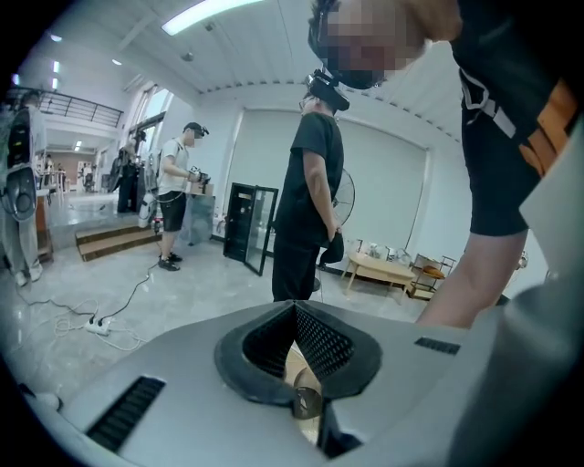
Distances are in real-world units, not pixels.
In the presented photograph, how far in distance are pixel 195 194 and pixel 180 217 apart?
28.70 inches

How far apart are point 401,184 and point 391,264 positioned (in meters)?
1.44

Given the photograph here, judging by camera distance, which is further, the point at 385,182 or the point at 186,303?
the point at 385,182

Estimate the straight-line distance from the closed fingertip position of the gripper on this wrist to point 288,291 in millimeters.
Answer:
684

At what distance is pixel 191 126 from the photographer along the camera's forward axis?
103.7cm

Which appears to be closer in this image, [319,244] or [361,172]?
[319,244]

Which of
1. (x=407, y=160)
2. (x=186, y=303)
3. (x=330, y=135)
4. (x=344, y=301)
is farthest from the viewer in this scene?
(x=407, y=160)

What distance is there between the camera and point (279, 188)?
7.479ft

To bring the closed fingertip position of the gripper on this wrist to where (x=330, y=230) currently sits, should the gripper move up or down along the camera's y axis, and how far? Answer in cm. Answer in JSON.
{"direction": "up", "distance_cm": 5.6}

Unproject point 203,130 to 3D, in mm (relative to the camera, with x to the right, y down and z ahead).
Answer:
(-970, -1104, 1149)

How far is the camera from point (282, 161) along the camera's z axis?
2214 millimetres

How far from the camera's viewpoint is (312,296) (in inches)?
55.77

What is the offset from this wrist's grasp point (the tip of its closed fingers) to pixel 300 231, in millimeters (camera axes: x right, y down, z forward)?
(33, -51, 541)

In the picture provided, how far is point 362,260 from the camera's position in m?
1.58

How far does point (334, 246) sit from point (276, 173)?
1.96m

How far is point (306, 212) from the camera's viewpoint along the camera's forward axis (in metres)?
0.62

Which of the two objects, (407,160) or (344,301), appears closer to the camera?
(344,301)

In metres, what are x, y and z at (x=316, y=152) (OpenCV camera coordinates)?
(0.102, -0.332, 0.530)

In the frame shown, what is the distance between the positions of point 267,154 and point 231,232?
4.889 ft

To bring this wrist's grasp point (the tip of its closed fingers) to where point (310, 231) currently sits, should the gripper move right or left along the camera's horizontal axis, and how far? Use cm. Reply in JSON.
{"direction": "right", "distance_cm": 8.2}

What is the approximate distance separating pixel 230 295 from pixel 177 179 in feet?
4.14

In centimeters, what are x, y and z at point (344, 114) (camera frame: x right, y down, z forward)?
(91.2, -203.2, 186.5)

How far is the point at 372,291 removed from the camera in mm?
1671

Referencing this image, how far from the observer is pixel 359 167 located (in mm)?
2055

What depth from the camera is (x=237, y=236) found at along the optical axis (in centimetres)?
189.9

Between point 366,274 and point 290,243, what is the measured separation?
1.21 m

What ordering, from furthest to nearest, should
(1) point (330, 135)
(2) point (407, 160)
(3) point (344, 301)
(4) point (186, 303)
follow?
(2) point (407, 160), (3) point (344, 301), (4) point (186, 303), (1) point (330, 135)
